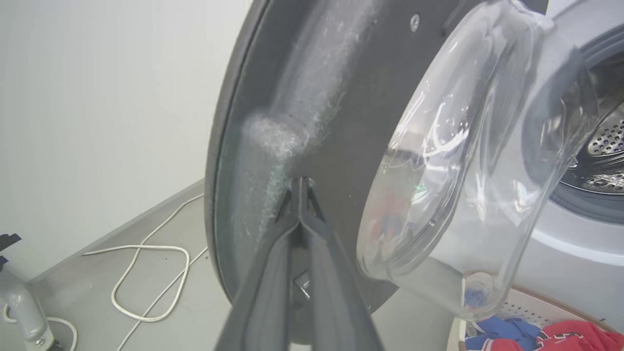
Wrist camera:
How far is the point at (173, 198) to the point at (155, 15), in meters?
0.562 meters
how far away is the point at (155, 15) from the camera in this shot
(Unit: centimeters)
58.8 centimeters
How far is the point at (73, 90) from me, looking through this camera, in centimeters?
54.3 centimeters
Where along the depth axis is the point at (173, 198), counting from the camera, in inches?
33.1 inches
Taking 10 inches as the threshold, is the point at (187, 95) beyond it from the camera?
yes
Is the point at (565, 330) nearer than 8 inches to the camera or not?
no
